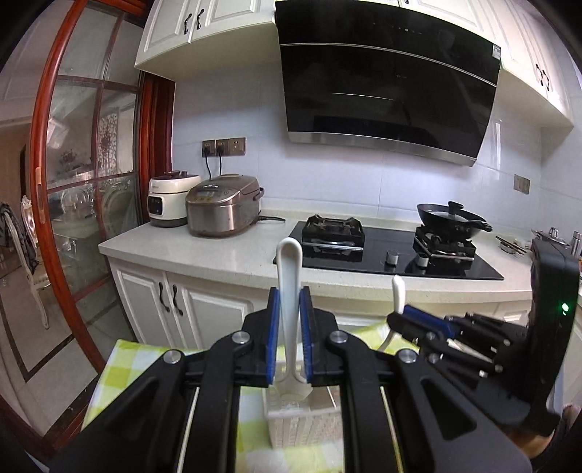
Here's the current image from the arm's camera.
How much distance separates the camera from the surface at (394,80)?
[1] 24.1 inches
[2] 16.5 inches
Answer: 1
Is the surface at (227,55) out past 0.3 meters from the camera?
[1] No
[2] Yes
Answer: 2
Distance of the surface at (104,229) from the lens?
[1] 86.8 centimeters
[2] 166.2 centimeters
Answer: 1
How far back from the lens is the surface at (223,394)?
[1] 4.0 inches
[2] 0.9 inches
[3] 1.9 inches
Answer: 3
